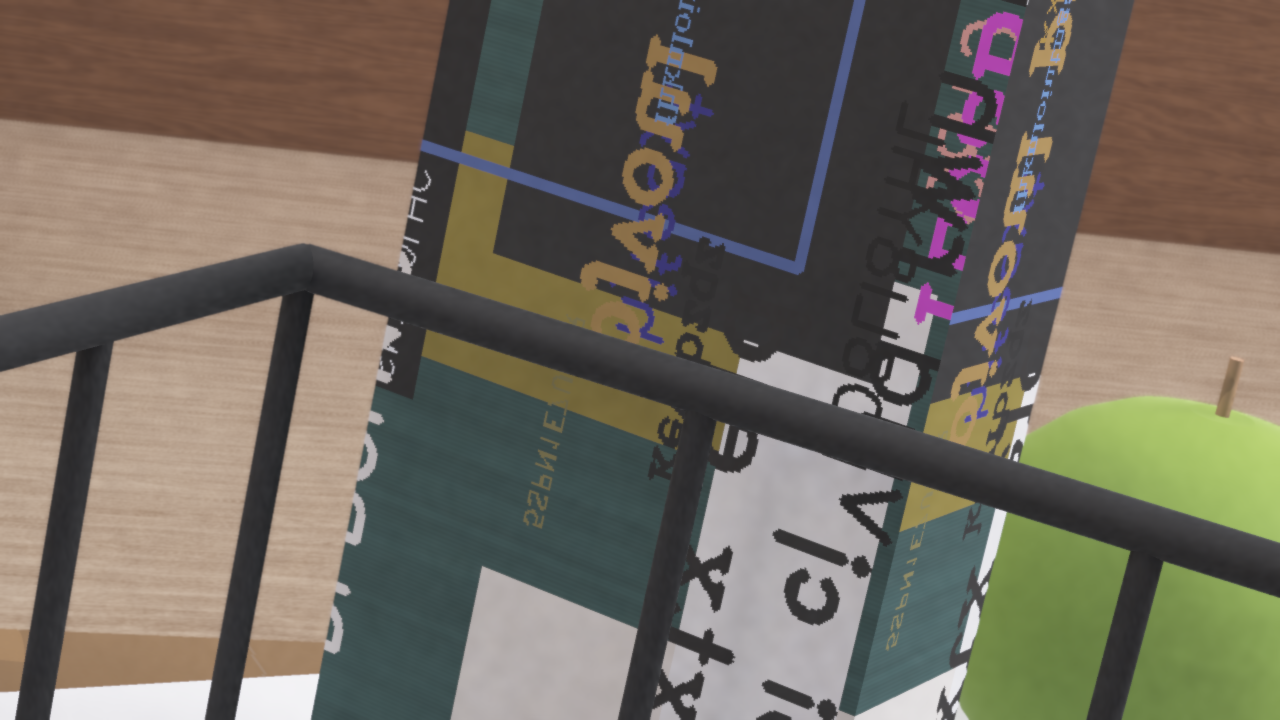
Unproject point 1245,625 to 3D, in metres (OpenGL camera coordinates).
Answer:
(0.097, -0.043, -0.480)

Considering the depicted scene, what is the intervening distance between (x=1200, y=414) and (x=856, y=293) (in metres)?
0.135

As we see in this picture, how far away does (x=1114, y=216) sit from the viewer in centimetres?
479.0

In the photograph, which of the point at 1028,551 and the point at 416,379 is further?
the point at 1028,551

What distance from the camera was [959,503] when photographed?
1.341ft

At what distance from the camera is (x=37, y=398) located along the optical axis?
9.150ft

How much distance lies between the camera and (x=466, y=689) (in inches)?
16.97

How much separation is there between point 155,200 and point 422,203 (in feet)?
10.791

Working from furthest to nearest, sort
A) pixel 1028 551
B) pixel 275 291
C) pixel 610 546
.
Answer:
1. pixel 1028 551
2. pixel 610 546
3. pixel 275 291

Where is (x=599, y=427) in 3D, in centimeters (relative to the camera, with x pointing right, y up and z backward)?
(-0.6, -0.9, -41.5)

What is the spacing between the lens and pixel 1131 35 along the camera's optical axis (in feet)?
15.394

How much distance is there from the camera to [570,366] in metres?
0.384

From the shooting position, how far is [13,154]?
374.2cm

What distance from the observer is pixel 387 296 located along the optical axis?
393 millimetres

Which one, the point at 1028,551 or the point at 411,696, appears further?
the point at 1028,551

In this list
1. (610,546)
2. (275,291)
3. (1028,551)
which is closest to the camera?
(275,291)

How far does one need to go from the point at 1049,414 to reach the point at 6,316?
3.268m

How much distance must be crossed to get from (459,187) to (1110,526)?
11.2 centimetres

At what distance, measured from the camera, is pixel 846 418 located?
14.64 inches

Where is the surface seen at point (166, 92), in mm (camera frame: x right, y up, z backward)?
(-637, 360, -4015)

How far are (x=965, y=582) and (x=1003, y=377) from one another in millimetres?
31

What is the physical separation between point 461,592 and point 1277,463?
0.148m

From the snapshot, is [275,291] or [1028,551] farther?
[1028,551]
